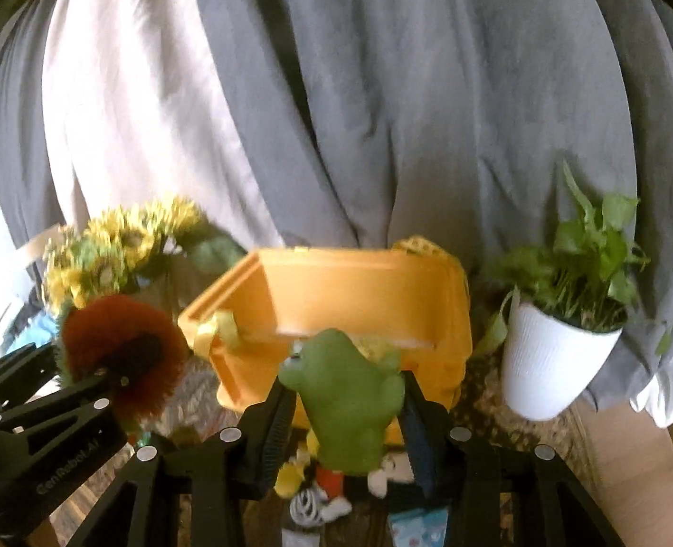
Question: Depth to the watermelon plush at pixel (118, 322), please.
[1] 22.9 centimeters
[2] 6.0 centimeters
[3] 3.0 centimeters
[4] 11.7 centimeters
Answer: 4

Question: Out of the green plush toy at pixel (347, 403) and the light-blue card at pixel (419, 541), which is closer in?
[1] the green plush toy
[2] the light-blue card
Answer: 1

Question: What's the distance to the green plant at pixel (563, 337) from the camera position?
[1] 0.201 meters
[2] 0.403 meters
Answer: 1

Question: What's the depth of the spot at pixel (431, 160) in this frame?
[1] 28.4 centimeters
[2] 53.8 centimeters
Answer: 1

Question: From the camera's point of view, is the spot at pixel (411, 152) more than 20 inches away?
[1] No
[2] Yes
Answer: 1

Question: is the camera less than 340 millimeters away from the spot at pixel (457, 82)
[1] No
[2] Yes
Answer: 2

